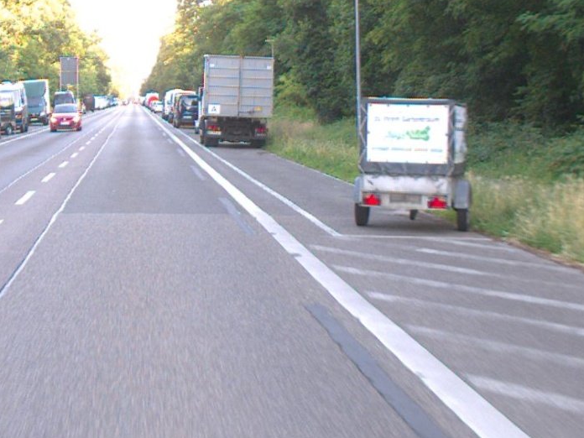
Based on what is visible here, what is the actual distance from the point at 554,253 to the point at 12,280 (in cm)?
629

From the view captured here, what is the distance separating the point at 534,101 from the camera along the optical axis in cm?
3722

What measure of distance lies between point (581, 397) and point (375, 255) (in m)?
7.00

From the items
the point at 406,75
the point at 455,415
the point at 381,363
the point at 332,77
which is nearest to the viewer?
the point at 455,415

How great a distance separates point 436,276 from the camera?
42.5 ft

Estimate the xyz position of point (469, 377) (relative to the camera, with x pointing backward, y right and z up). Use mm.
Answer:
(-8213, 1033, -878)

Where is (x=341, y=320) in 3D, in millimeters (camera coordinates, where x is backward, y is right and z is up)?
(-10221, 361, -710)

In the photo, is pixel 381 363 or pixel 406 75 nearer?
pixel 381 363

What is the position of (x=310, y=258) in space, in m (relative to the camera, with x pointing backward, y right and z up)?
(-14.18, 0.18, -0.39)

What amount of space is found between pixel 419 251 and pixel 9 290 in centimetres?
532

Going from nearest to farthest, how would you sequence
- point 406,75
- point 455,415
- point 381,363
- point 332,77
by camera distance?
point 455,415 < point 381,363 < point 406,75 < point 332,77

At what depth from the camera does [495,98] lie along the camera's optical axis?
42828 millimetres

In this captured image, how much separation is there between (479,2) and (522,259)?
2095 centimetres

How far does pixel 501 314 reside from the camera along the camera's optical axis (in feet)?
35.3

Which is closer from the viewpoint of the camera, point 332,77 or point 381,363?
point 381,363

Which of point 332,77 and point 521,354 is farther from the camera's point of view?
point 332,77

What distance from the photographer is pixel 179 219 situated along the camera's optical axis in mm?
18452

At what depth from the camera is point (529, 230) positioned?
16577 millimetres

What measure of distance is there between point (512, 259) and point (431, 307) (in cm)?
393

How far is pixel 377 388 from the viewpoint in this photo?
7.69m

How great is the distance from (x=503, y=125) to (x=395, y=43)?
6803 mm

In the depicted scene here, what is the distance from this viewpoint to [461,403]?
739 centimetres

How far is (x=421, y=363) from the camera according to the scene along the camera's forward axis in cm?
855
